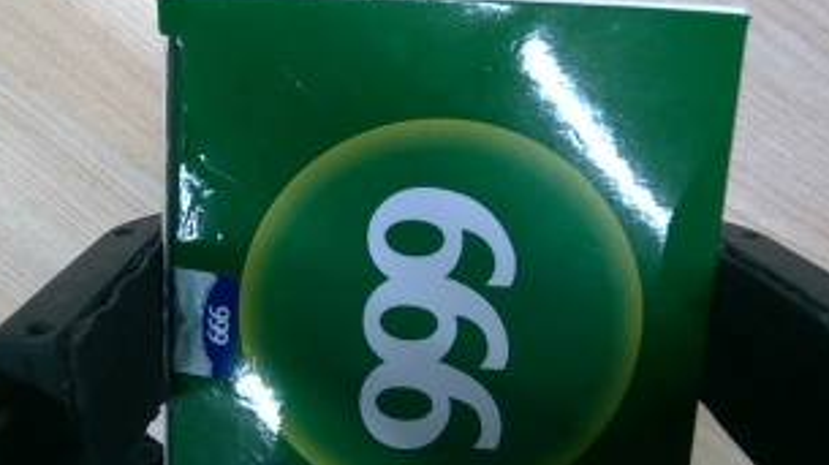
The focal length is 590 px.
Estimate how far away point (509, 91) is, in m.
0.073
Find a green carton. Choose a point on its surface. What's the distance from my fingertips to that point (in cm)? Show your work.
Where the fingertips would meet: pixel (417, 238), depth ≈ 11.2 cm
Green carton: pixel (449, 156), depth ≈ 7.5 cm
Ahead = object depth - fingertip depth = 7.5 - 11.2 = -3.7 cm
Right of the fingertips ≈ 0.1 cm
Down from the fingertips ≈ -1.3 cm
Straight-line distance = √(ahead² + right² + down²) = √((-3.7)² + 0.1² + (-1.3)²) = 3.9 cm
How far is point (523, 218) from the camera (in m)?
0.076
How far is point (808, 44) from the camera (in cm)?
14.4
